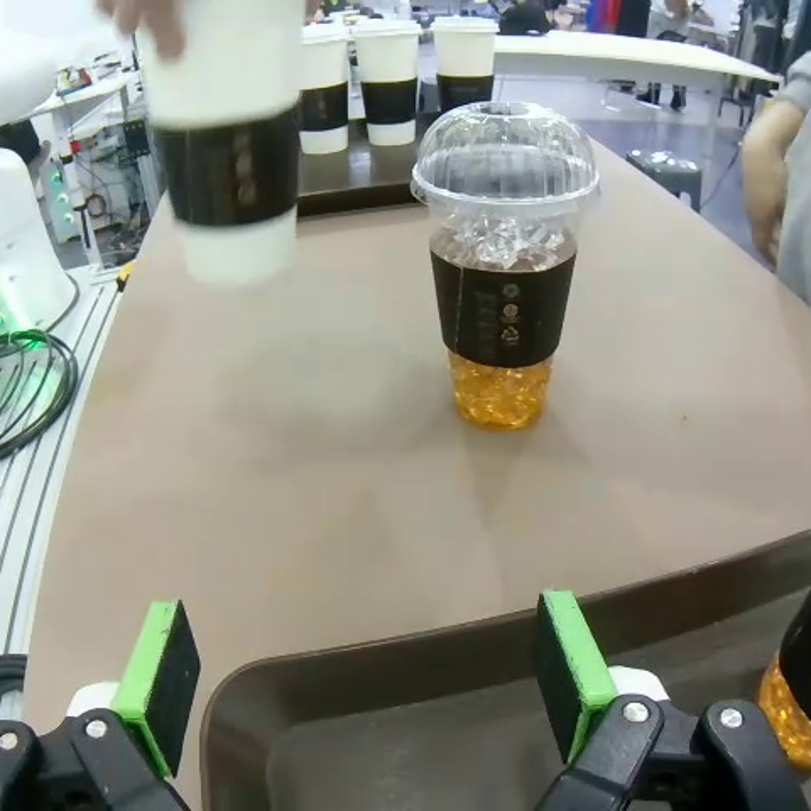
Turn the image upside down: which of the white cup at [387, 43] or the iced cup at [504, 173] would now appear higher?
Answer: the iced cup
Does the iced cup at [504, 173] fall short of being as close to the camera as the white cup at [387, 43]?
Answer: no
